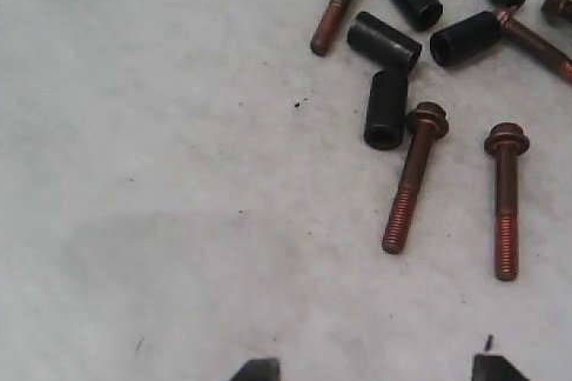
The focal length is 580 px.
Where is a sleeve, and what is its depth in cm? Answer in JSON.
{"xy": [388, 107], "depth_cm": 25.5}
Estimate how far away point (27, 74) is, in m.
0.248
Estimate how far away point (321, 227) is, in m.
0.237
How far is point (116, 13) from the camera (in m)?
0.271
